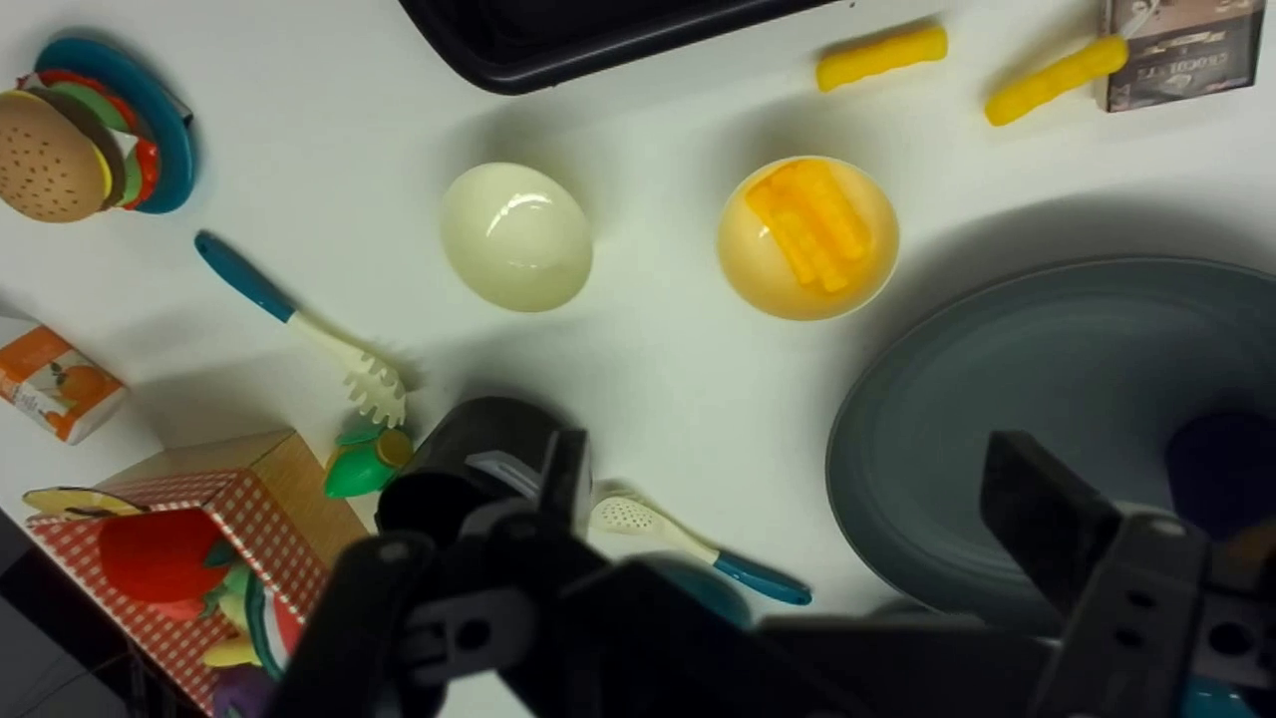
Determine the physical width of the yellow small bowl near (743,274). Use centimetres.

~8.1 centimetres

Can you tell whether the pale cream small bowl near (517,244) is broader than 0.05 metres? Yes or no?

Yes

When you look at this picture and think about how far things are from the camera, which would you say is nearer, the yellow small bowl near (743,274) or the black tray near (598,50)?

The black tray

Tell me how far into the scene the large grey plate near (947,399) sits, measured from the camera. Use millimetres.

~396 millimetres

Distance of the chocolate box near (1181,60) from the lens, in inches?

~10.9 inches

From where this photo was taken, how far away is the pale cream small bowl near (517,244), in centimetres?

~40.5 centimetres

